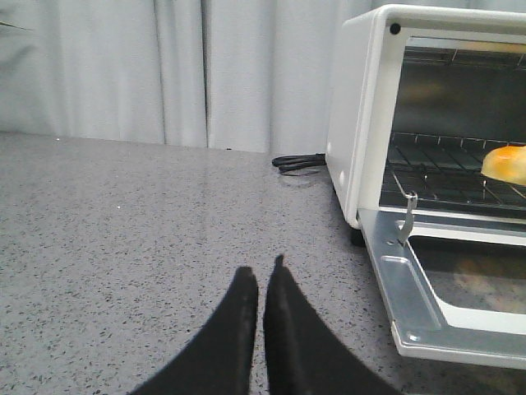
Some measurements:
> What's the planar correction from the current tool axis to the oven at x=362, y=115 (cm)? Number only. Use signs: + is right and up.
[+8.0, +0.9]
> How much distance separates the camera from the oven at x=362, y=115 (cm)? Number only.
31.6
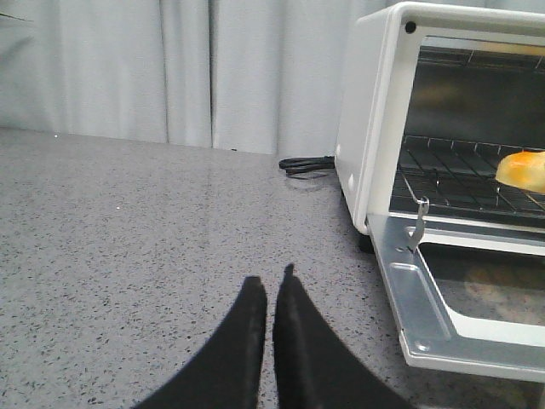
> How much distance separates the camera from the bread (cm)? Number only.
31.7
